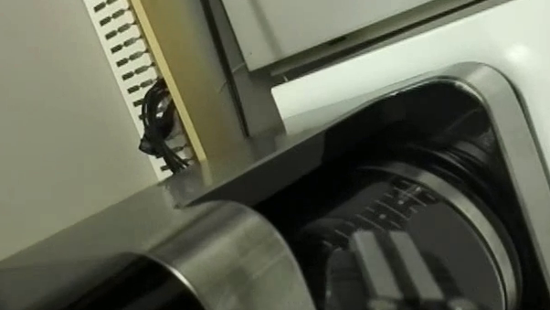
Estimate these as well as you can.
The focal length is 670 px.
Find the distance between the dark rounded jug at [469, 247] and the camera. Answer in a sentence.
The depth of the dark rounded jug at [469, 247] is 37.4 centimeters.

Next: the point at [73, 45] or the point at [430, 37], which is closer to the camera? Answer in a sentence.
Between the point at [73, 45] and the point at [430, 37], the one closer to the camera is the point at [430, 37].

does the point at [306, 19] exceed 31 centimeters in distance from the camera
Write 1 for yes and 0 for no.
1

For the log: distance between the dark rounded jug at [469, 247] and the point at [306, 19]? Answer in a sentence.
The real-world distance between the dark rounded jug at [469, 247] and the point at [306, 19] is approximately 34.5 centimeters.

Work out whether the point at [152, 101] or the point at [350, 181] is the more distant one. Answer in a sentence.
Comparing how far the point at [152, 101] and the point at [350, 181] are from the camera, the farther is the point at [152, 101].

Where along the depth axis is the point at [474, 261], counting from the camera? Answer in a sentence.
From the viewpoint of this photo, the point at [474, 261] is 37.2 centimeters away.

